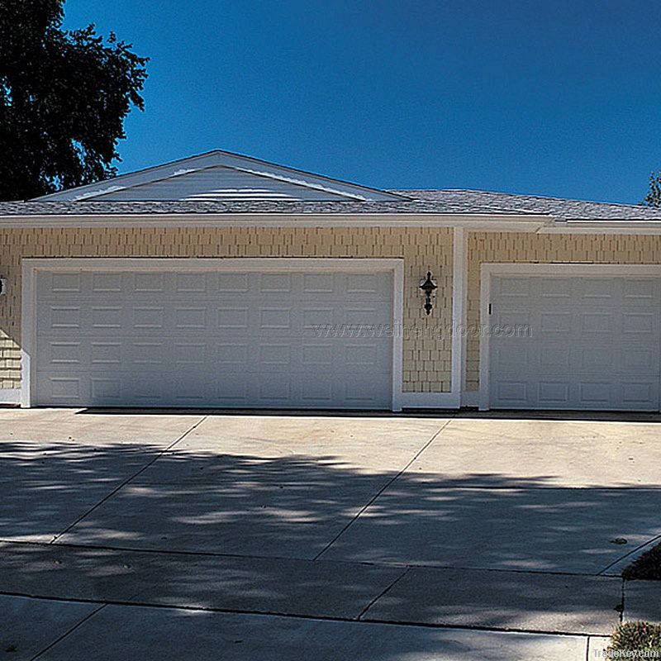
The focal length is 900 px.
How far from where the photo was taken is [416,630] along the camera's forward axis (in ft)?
13.6

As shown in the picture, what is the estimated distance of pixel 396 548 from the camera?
5559 mm

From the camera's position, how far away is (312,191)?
43.1 feet

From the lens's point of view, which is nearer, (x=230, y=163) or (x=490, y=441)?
(x=490, y=441)

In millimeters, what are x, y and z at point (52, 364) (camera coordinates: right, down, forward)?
(-3929, 485, 12742)

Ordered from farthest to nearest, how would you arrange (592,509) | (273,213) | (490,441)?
1. (273,213)
2. (490,441)
3. (592,509)

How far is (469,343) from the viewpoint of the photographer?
12867mm

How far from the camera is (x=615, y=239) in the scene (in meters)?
12.8

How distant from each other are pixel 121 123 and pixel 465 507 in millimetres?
23446

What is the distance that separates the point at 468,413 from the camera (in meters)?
12.4

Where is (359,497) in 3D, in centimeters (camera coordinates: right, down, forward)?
(23, 130, 702)

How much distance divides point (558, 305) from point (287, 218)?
4.09 metres

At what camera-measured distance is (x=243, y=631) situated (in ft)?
13.7

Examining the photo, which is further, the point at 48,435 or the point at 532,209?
the point at 532,209

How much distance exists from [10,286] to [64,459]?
4952 mm

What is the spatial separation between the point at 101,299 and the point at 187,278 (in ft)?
4.15

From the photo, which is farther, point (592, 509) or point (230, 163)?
point (230, 163)

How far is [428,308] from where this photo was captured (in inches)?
479

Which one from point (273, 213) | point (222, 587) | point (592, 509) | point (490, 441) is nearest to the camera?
point (222, 587)

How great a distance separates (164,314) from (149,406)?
1301 mm

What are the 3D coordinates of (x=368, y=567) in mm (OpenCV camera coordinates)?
(215, 1357, 5168)

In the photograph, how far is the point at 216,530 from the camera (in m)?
6.02

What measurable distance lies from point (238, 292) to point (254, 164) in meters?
2.12
